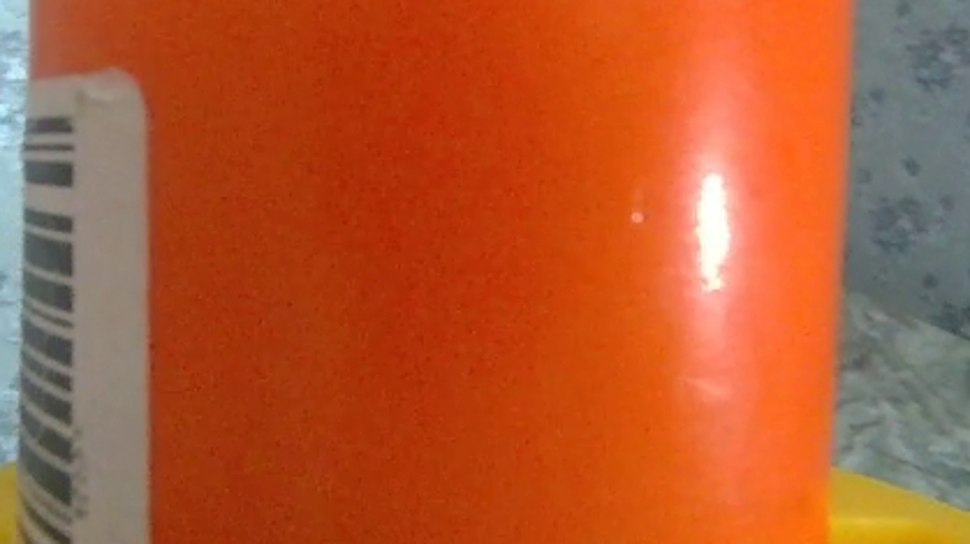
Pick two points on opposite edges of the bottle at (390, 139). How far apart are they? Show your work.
Real span ≈ 4.7 cm
Endpoints: (27, 133), (844, 148)
Span in pixels = √((844 − 27)² + (148 − 133)²) = 817 px
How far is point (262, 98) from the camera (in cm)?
4.5
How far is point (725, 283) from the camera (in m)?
0.048
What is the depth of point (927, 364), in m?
0.570
